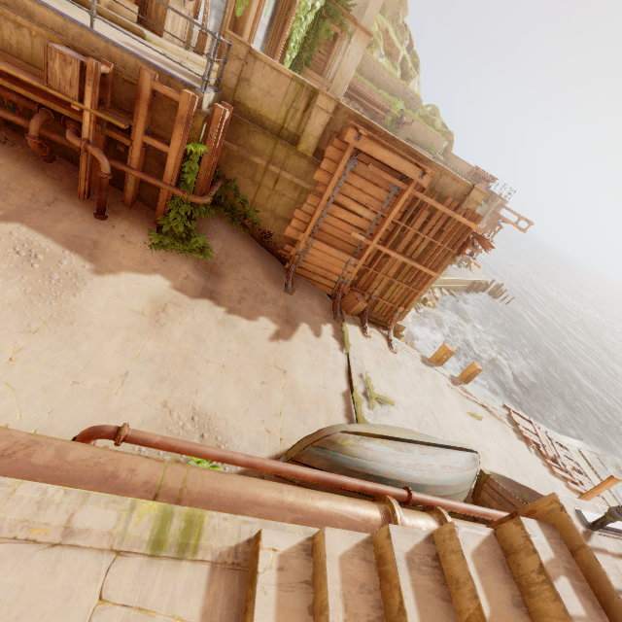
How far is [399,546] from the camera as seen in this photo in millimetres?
2490

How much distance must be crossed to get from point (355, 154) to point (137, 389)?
7640 mm

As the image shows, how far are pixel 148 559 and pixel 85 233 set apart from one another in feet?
20.3

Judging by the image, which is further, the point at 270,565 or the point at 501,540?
the point at 501,540

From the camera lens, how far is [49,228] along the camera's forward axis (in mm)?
5852

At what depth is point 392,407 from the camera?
334 inches

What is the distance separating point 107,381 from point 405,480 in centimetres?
512

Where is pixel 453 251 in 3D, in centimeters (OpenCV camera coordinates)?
(463, -194, 1012)

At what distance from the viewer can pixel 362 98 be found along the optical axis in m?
23.1

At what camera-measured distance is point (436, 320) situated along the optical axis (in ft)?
73.8

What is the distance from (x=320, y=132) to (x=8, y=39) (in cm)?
630

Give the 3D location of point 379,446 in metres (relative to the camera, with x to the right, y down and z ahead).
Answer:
(1.19, 2.36, 5.41)

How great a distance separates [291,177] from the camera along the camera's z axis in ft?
28.9

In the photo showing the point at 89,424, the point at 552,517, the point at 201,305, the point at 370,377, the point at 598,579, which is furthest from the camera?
the point at 370,377

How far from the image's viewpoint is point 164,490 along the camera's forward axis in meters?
3.26

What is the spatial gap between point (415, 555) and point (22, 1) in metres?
9.82

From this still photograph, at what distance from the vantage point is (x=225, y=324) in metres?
7.00

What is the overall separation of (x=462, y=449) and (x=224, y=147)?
9467 mm

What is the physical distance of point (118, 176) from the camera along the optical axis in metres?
7.02

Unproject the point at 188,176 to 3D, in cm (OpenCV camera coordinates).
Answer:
(-268, -293, 677)

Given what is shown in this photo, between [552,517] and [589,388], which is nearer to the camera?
[552,517]

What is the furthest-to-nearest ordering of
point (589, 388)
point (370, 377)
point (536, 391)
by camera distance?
1. point (589, 388)
2. point (536, 391)
3. point (370, 377)

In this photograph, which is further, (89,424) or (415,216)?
(415,216)
